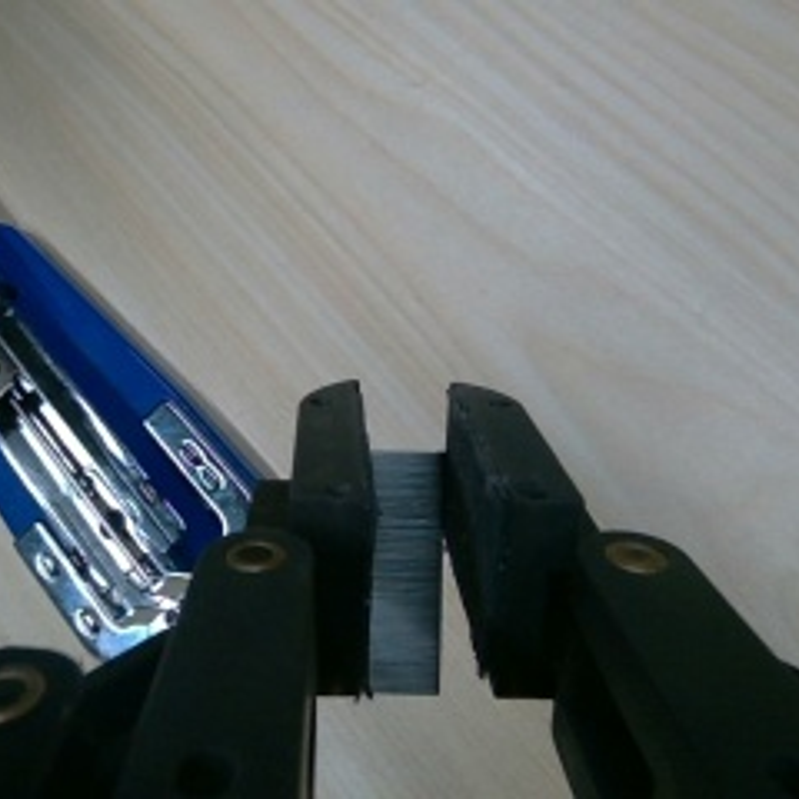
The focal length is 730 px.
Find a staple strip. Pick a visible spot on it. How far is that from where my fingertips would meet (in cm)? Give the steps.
Where the fingertips would meet: at (399, 441), depth ≈ 11.2 cm
Staple strip: at (404, 577), depth ≈ 9.7 cm
Ahead = object depth - fingertip depth = 9.7 - 11.2 = -1.5 cm
Right of the fingertips ≈ 0.0 cm
Down from the fingertips ≈ 1.7 cm
Distance = √(ahead² + right² + down²) = √((-1.5)² + 0.0² + 1.7²) = 2.3 cm
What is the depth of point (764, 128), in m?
0.183
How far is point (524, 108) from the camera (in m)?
0.197
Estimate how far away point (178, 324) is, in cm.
20.2
